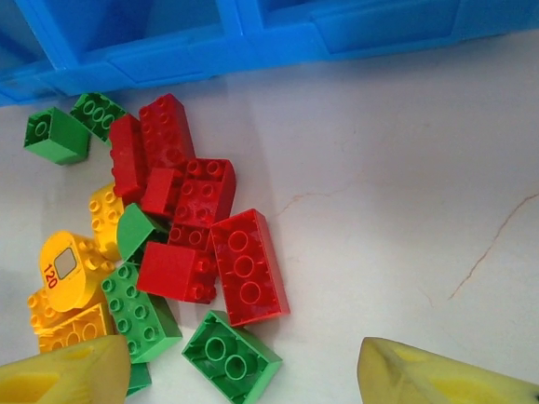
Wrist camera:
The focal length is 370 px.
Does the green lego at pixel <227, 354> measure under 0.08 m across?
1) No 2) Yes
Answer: 2
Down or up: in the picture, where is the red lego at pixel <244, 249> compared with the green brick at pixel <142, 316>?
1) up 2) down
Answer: 1
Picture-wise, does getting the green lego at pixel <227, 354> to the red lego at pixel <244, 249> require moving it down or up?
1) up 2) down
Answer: 1
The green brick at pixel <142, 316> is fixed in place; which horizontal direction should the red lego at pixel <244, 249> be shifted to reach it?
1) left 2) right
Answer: 1
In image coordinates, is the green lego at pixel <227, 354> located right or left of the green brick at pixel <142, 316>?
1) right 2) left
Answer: 1
